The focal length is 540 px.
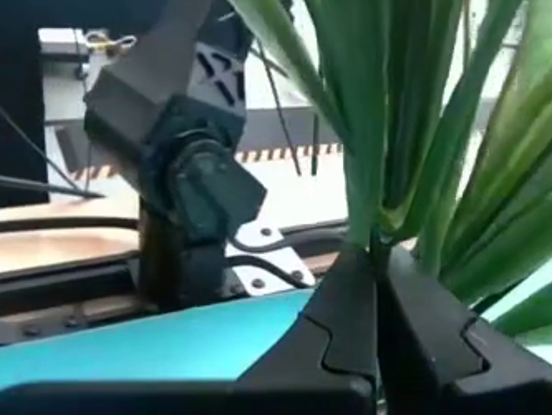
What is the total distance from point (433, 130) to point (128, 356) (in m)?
0.238

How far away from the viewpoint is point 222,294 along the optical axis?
349mm

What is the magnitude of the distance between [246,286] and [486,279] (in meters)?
0.249

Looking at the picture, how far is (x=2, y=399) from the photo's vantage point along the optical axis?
3.7 centimetres

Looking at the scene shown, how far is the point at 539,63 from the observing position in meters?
0.107

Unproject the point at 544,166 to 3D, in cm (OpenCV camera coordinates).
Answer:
(5.7, -0.9, 10.9)

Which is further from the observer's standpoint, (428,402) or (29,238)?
(29,238)

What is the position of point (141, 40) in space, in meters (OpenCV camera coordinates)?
(-0.071, -0.089, 0.290)

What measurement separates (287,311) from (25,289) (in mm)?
158

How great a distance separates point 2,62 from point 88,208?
232 millimetres

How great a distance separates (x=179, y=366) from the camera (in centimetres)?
29.7

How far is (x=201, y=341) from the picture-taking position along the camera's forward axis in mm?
305

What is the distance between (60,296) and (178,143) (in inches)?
5.41

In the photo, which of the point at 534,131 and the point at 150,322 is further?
the point at 150,322

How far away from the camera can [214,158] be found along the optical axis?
286mm

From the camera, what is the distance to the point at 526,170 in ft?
0.362

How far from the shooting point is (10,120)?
59.2 centimetres

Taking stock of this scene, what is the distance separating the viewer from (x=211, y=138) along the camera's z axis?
0.941 ft

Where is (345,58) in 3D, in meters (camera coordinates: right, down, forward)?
(0.013, -0.028, 0.099)

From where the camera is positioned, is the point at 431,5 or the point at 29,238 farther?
the point at 29,238

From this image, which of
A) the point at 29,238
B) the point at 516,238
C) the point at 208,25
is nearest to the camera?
the point at 516,238

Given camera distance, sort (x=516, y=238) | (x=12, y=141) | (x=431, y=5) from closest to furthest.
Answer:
1. (x=431, y=5)
2. (x=516, y=238)
3. (x=12, y=141)

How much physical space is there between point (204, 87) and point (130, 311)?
0.495 ft
